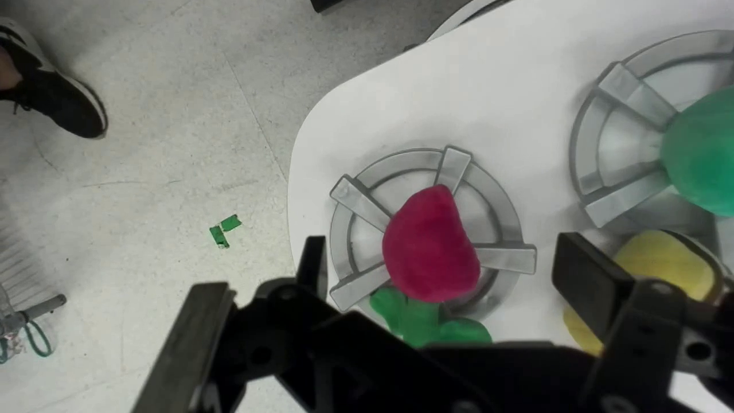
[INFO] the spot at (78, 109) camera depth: 83.3 cm
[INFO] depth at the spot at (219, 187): 85.2 cm
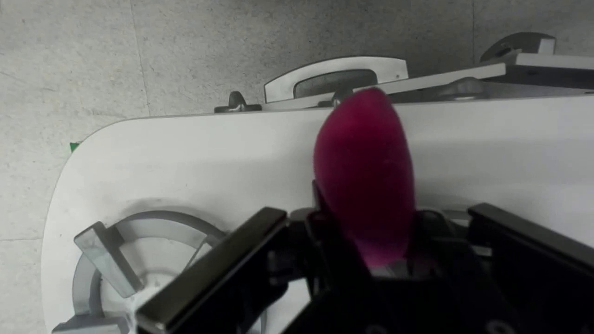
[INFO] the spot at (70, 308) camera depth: 25.0 cm
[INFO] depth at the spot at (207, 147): 20.7 cm
